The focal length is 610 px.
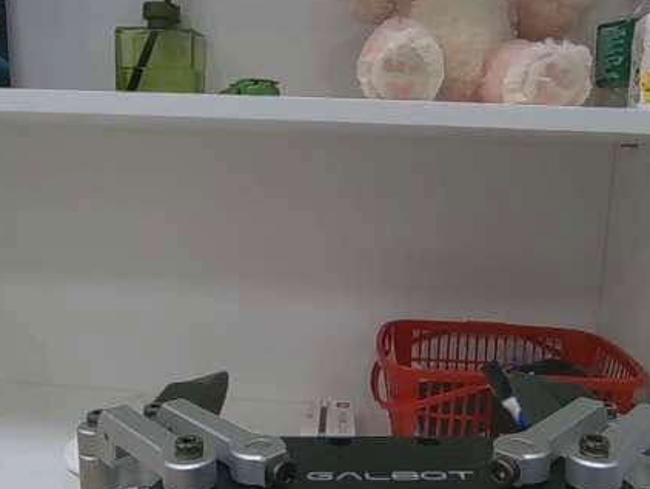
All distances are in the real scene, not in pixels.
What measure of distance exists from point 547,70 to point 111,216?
0.520 metres

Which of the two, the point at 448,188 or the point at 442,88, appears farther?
the point at 448,188

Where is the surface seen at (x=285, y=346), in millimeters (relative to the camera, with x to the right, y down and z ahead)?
(-48, 124, 743)

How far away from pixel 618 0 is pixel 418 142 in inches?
9.67

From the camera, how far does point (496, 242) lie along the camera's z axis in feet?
2.302

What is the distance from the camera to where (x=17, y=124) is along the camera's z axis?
68.4cm

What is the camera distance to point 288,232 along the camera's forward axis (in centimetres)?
72.3

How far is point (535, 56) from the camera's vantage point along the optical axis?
483 mm

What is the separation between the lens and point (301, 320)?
0.736 metres

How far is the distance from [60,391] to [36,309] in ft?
0.351

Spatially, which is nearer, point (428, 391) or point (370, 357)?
point (428, 391)

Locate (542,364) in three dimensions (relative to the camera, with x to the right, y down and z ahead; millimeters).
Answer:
(251, 138, 691)

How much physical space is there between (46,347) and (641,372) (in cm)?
68.4

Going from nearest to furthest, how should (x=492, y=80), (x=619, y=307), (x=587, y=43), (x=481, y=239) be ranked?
(x=492, y=80)
(x=587, y=43)
(x=619, y=307)
(x=481, y=239)

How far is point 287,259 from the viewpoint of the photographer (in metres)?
0.728

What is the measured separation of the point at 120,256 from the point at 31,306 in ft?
0.448

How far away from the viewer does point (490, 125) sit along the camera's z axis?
1.501ft

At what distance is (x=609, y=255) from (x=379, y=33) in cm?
37.8

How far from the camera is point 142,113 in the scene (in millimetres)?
483

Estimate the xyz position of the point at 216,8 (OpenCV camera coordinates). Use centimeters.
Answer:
(-12.5, -27.1, 70.0)

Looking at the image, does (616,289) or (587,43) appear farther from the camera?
(616,289)

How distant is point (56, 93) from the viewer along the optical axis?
386 mm

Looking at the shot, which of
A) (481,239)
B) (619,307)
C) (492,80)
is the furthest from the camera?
(481,239)
